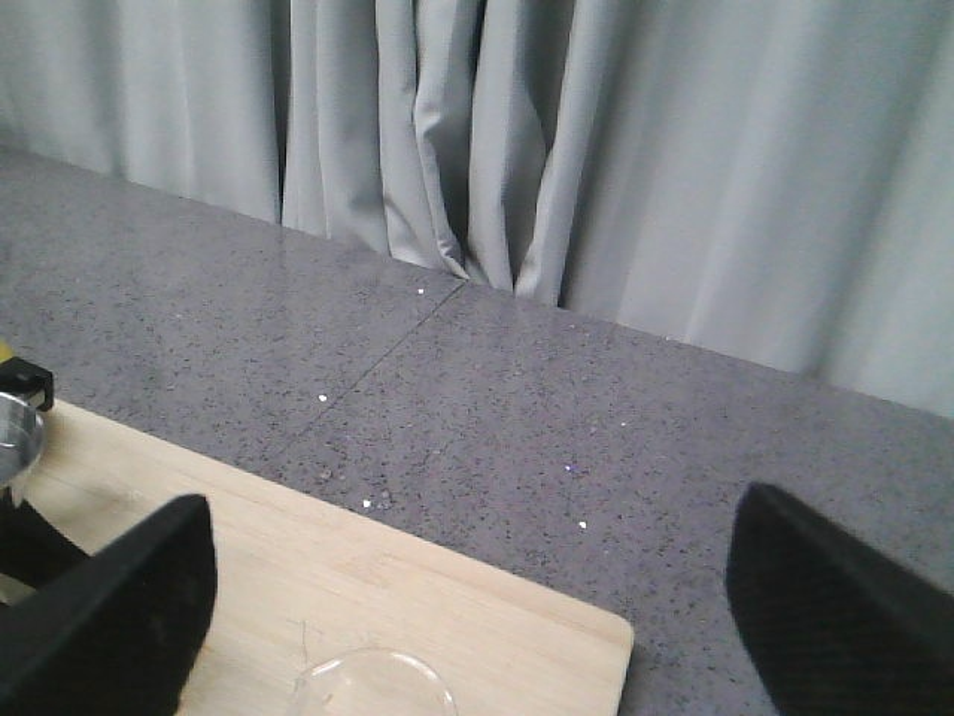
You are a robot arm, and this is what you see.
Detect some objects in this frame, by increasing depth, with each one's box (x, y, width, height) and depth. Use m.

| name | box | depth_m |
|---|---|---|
| metal cup | [0, 392, 45, 114] | 0.262 |
| clear glass | [286, 649, 170, 67] | 0.284 |
| light wooden board | [27, 401, 607, 315] | 0.325 |
| gray curtain | [0, 0, 954, 416] | 0.538 |

